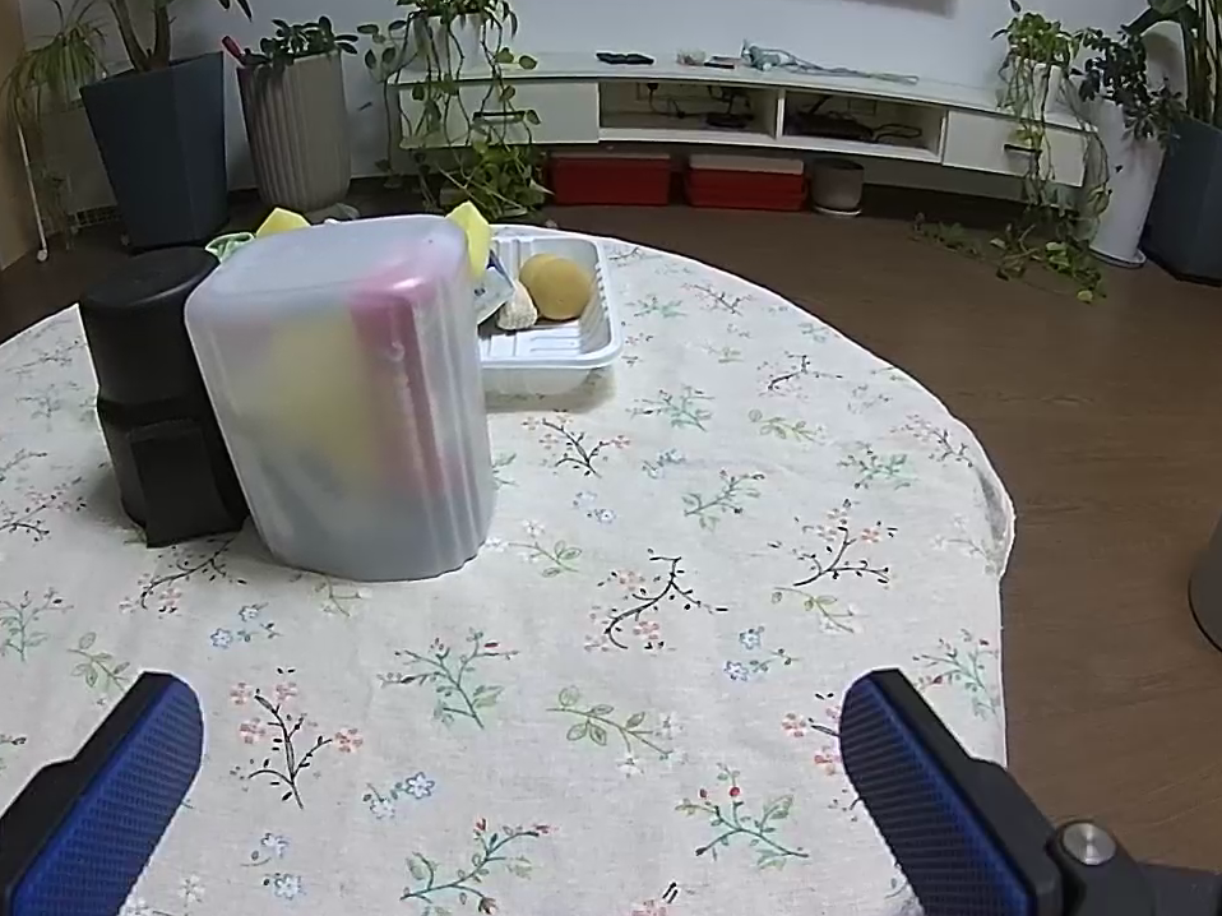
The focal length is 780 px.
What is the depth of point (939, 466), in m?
0.353
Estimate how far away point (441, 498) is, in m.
0.300
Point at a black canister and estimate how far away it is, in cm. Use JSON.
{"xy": [165, 442], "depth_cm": 31.7}
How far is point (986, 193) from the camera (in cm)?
199.7
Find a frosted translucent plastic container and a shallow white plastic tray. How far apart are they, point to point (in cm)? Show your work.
Frosted translucent plastic container: at (334, 338), depth ≈ 26.3 cm
Shallow white plastic tray: at (547, 361), depth ≈ 39.8 cm
Difference in the image plane ≈ 7.9 cm
Depth difference = 39.8 - 26.3 = 13.5 cm
Distance = sqrt(difference in the image plane^2 + depth difference^2) = sqrt(7.9^2 + 13.5^2) = 15.6 cm
